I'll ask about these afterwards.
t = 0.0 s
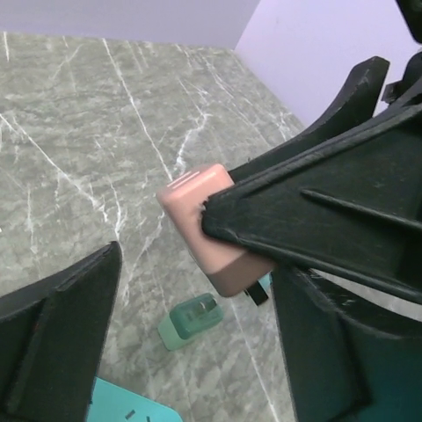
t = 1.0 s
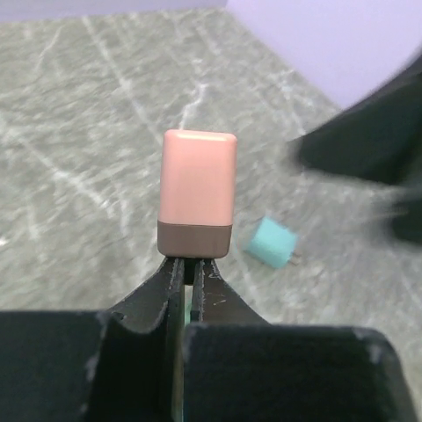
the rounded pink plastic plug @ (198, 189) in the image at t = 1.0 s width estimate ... 2.5 cm
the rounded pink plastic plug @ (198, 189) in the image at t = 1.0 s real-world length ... 4.3 cm
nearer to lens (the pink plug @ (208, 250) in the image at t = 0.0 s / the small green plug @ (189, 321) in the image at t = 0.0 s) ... the pink plug
